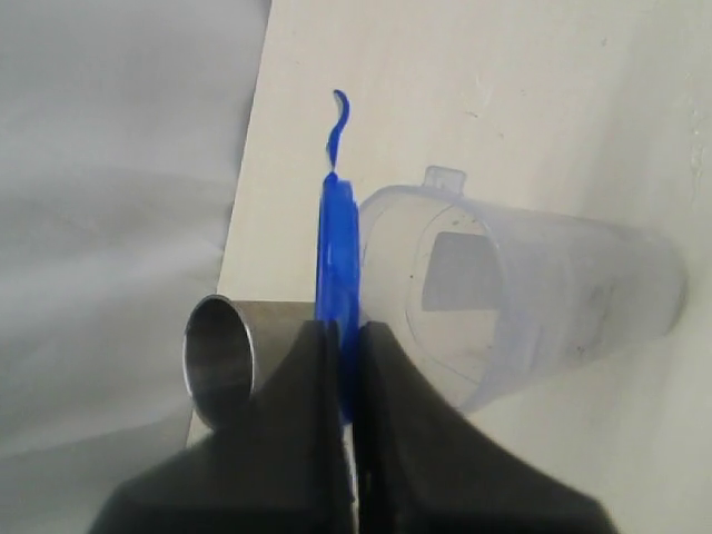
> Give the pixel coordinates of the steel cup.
(220, 362)
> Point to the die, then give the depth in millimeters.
Not in frame.
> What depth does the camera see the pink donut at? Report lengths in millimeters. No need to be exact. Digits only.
Not in this picture.
